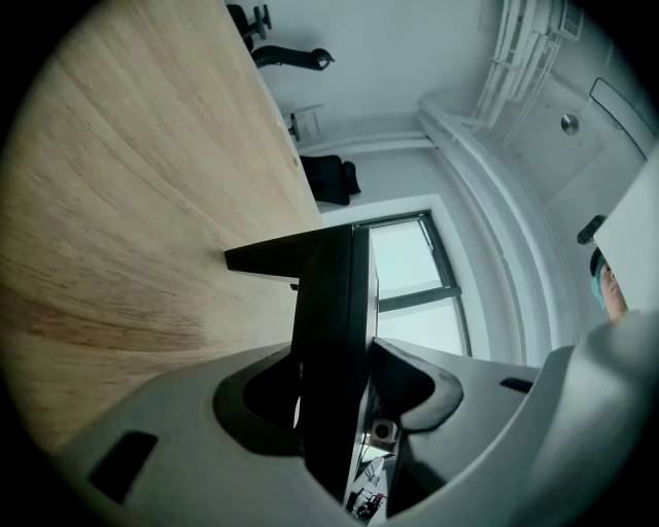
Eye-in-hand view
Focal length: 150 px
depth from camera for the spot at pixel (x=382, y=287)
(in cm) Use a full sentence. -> The spot at pixel (x=382, y=287) has a depth from the camera of 149.0 cm.
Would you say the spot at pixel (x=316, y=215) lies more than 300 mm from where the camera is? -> yes
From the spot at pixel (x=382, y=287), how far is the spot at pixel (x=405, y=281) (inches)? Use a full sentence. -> The actual distance between the spot at pixel (x=382, y=287) and the spot at pixel (x=405, y=281) is close to 9.3 in.
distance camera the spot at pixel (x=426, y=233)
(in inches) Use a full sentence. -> From the viewpoint of this photo, the spot at pixel (x=426, y=233) is 60.5 in away.
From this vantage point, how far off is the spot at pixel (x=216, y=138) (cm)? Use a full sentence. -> Along the camera's viewing axis, the spot at pixel (x=216, y=138) is 9.8 cm out.
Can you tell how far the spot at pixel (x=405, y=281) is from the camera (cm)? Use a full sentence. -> Looking through the camera, the spot at pixel (x=405, y=281) is about 146.4 cm away.
